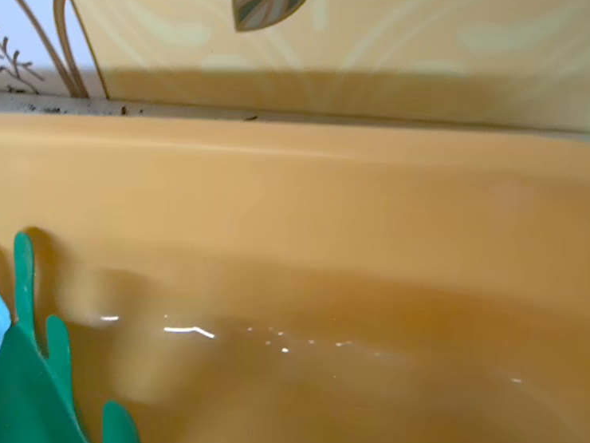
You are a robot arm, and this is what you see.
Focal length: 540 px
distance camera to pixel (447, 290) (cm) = 14.1
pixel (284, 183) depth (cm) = 11.9
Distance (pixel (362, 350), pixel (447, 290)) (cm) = 2.9
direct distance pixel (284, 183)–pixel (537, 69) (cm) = 12.0
